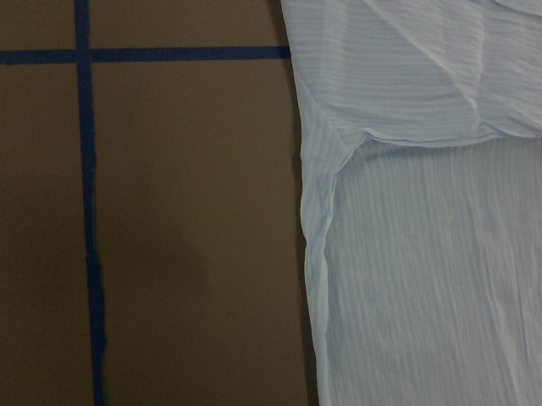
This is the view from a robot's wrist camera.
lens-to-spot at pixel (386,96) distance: 290 mm
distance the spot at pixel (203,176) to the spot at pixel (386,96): 146 mm
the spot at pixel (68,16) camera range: 267 mm
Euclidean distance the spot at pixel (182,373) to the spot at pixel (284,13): 261 mm
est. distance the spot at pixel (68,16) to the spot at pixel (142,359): 235 mm
